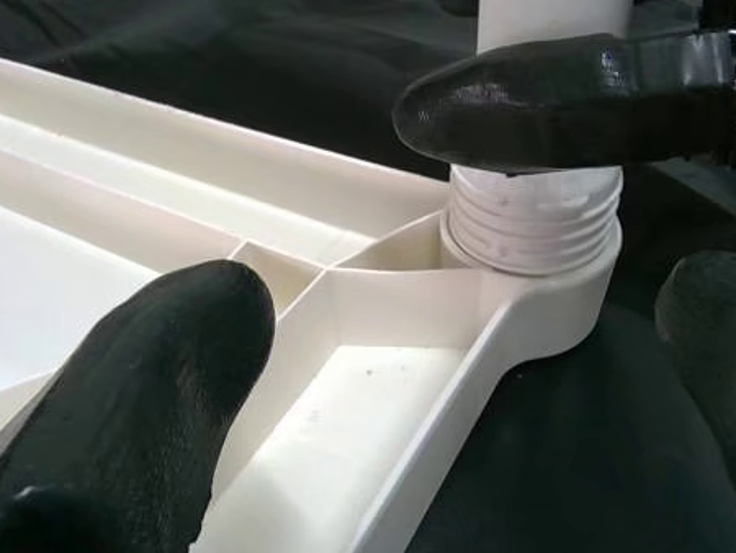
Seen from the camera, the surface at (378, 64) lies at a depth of 29.9 centimeters.
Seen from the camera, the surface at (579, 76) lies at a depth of 11.1 centimeters.
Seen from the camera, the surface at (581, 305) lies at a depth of 17.2 centimeters.
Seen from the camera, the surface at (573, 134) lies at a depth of 11.5 centimeters.
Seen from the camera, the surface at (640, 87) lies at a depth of 10.8 centimeters.
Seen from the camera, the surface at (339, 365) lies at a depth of 17.9 centimeters.
